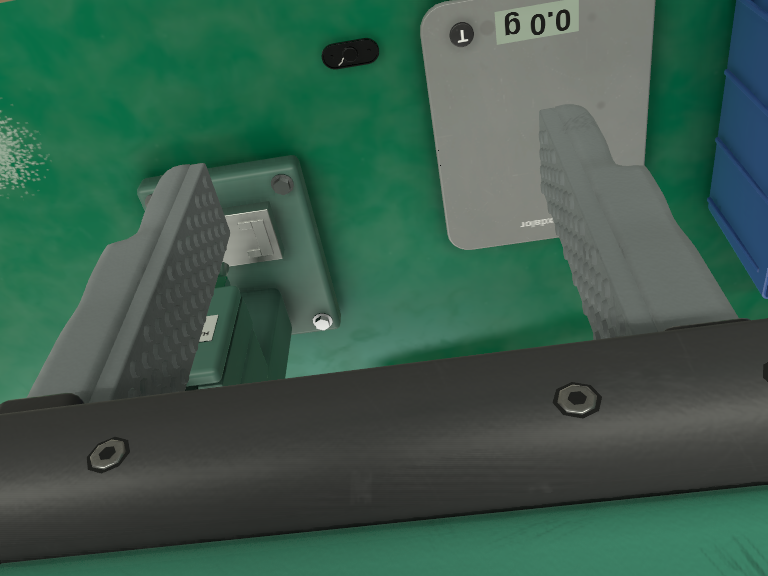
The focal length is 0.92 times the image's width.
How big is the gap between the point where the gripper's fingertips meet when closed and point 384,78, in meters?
0.42

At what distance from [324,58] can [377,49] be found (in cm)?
4.2

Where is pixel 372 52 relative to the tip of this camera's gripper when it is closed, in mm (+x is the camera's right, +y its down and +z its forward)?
(-7, -155, 381)

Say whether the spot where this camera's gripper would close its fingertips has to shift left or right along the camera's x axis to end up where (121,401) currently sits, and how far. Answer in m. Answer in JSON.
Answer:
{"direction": "left", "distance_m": 0.029}

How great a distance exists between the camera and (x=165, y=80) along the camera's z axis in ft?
1.83

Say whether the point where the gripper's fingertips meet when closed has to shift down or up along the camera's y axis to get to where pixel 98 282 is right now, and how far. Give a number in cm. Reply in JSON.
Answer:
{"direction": "down", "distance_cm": 2.5}

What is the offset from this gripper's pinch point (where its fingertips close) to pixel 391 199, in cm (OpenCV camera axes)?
(0.9, -5.2, 46.5)

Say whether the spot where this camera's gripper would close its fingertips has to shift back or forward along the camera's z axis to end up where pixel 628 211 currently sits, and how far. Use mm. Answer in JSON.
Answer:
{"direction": "back", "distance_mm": 46}

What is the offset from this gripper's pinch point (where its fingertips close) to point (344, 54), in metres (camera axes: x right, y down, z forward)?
(-0.028, -0.153, 0.379)

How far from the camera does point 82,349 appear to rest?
112mm

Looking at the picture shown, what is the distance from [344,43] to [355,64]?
1.8 centimetres

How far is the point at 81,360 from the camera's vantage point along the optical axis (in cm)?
11.0

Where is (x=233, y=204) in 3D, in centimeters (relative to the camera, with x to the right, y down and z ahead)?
(-12.8, -7.1, 60.2)

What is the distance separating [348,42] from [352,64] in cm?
1.8

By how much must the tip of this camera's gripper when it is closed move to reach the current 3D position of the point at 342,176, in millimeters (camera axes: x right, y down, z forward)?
(-34, -71, 450)

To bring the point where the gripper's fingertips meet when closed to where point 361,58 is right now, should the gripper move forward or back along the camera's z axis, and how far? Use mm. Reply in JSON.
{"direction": "forward", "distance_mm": 384}

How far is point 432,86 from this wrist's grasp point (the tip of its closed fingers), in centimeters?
40.5

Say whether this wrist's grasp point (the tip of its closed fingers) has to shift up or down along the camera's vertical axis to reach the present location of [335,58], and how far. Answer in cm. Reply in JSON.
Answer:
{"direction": "up", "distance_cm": 15.1}

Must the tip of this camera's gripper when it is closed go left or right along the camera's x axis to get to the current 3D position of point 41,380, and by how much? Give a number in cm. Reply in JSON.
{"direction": "left", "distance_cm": 5.1}

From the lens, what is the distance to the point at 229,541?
0.07 m
